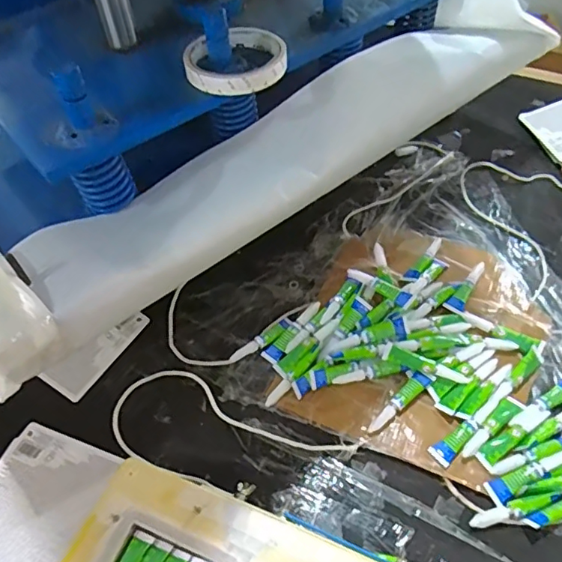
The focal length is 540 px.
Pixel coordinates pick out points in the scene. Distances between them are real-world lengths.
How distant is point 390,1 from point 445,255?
0.910 ft

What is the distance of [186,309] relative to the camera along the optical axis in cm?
60.2

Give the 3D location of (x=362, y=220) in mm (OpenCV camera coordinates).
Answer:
(102, -75, 669)

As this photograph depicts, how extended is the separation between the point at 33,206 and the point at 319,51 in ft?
1.005

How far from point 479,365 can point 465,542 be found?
0.533ft

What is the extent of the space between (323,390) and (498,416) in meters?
0.162

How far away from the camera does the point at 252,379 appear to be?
0.541 meters

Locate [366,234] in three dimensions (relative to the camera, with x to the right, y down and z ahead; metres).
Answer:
(0.105, -0.057, 0.653)

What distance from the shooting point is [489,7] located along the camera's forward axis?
0.599 metres

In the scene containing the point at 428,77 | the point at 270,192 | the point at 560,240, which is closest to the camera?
the point at 270,192

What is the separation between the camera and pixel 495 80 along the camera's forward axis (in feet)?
2.087

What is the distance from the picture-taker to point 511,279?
597mm

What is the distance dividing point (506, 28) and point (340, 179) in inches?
11.06

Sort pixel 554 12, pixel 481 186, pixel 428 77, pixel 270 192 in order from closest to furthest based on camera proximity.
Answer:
pixel 270 192 < pixel 428 77 < pixel 481 186 < pixel 554 12

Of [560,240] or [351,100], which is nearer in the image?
[351,100]

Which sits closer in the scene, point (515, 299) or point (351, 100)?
point (351, 100)

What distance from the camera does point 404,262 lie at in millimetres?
622

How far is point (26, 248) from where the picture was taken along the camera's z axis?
16.91 inches

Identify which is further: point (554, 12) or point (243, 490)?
point (554, 12)

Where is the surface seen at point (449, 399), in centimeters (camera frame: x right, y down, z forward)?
(15.9, 11.2, 50.7)

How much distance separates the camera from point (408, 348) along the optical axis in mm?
526

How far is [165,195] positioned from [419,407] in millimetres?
305

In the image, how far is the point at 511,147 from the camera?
75.0 cm
